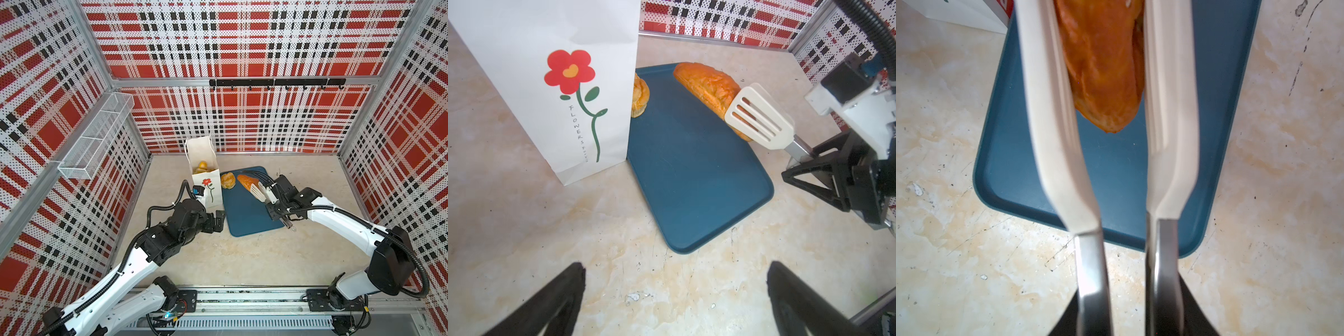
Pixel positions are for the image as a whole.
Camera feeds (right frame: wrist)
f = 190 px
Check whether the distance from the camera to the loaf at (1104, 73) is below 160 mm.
yes
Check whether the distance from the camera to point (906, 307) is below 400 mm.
yes
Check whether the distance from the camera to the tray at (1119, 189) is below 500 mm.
yes
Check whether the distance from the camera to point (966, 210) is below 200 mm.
no
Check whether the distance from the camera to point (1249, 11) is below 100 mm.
no
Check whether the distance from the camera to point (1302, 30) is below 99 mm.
no
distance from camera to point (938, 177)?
about 237 mm
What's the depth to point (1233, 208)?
about 219 mm
